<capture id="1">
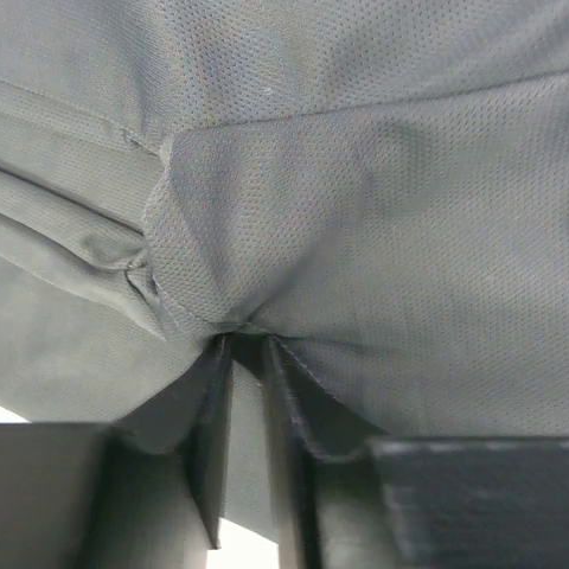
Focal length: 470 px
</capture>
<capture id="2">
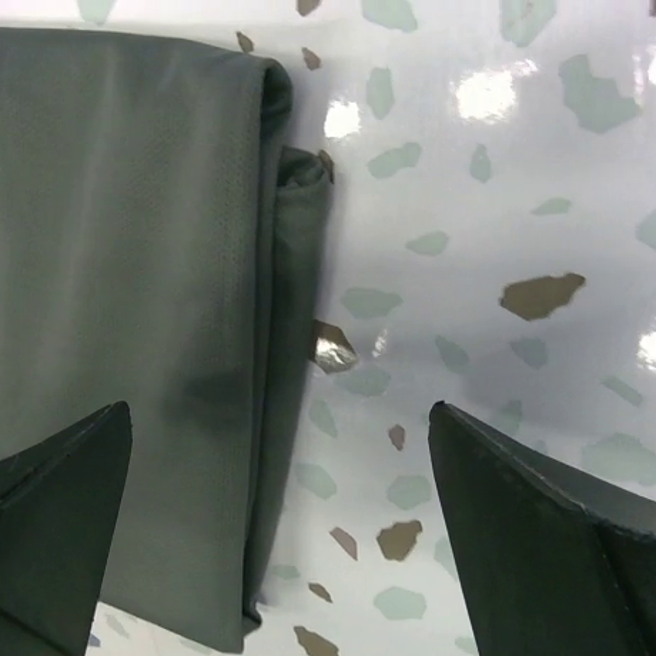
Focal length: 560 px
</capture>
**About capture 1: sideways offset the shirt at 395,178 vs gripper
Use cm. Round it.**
Right by 4 centimeters

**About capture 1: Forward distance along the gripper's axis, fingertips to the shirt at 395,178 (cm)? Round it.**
2 centimeters

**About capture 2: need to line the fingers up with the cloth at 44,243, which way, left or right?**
Left

